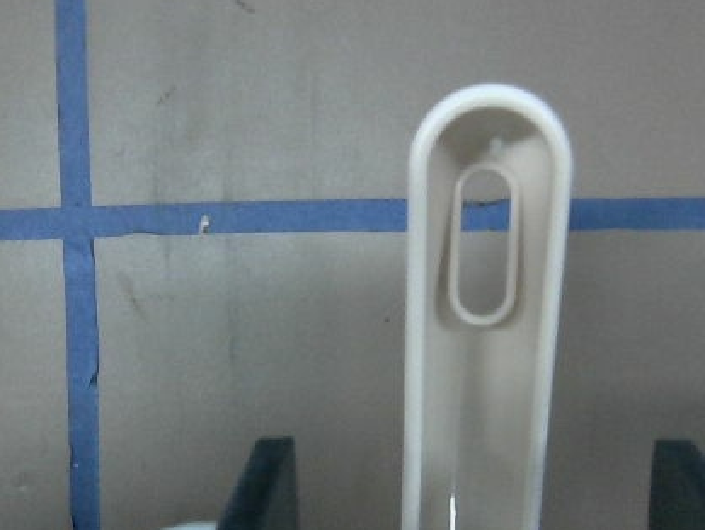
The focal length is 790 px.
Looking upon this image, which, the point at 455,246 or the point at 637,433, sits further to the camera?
the point at 637,433

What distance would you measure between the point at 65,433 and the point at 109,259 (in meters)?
0.056

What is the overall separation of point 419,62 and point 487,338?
0.353 ft

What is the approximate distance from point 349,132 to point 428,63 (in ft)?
0.104

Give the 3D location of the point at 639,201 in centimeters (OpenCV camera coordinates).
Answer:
(8.6, -1.9, 23.2)

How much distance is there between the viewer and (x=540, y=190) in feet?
0.529

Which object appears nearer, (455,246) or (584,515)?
(455,246)

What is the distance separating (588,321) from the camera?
0.763 ft

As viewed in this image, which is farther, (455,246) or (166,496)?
(166,496)

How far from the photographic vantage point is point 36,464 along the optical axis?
255 mm

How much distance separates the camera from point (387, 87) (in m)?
0.244

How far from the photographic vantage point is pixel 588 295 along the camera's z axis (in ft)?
0.764

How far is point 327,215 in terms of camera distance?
0.802 feet

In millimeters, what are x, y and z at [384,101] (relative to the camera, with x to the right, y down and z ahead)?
(10, -50, 244)

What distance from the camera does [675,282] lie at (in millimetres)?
229

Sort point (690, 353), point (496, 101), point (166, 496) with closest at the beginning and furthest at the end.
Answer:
1. point (496, 101)
2. point (690, 353)
3. point (166, 496)

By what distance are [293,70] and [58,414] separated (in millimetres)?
131

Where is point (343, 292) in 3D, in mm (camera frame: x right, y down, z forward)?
(-3, 8, 243)

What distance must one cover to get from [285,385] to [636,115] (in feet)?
0.443

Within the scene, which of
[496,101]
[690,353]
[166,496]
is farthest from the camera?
[166,496]

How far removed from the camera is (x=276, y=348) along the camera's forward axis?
0.245 meters

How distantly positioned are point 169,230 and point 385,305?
2.82 inches

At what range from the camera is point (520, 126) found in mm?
156
